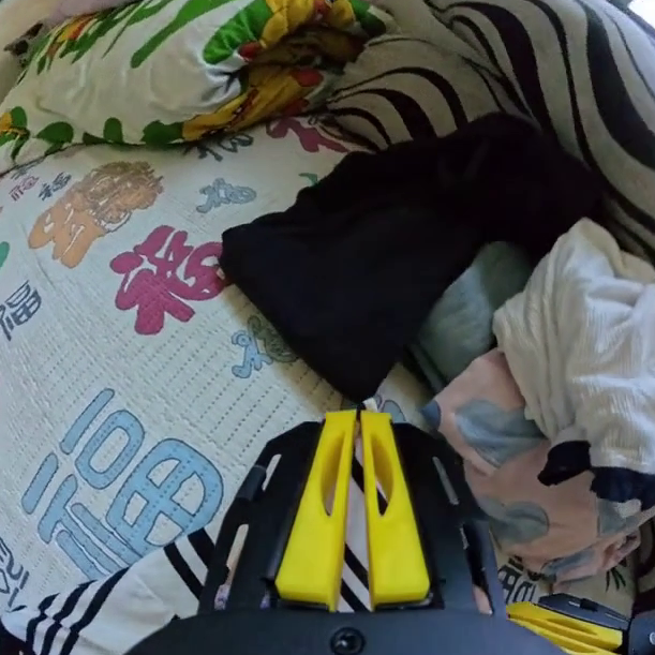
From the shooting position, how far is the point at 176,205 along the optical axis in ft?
1.051

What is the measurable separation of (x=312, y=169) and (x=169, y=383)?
1.079 ft

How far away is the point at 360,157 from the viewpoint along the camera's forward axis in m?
0.330

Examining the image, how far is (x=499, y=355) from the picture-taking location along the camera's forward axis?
0.676 feet

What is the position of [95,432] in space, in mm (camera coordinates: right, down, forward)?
(-178, 66, 181)

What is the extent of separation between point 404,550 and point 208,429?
0.589ft

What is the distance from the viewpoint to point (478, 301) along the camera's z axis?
220mm

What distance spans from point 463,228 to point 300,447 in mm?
229

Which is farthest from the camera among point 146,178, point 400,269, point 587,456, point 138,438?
point 146,178

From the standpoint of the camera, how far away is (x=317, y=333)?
22.0 cm

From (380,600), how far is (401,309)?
196 millimetres

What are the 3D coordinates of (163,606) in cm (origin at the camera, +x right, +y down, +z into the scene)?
(-12.0, 17.4, 12.5)

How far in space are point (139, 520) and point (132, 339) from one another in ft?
0.468

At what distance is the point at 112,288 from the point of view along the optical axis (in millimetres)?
249

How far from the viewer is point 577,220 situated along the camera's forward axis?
193 millimetres

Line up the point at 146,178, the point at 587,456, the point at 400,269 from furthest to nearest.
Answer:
the point at 146,178, the point at 400,269, the point at 587,456

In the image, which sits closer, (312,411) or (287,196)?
(312,411)

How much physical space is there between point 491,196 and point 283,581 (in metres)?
0.292

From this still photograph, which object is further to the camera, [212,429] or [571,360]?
[212,429]

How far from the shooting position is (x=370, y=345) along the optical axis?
215 millimetres

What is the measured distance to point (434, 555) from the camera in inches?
2.08

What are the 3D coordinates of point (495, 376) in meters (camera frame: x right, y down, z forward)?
(0.125, 0.032, 0.200)

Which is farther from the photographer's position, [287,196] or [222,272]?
[287,196]
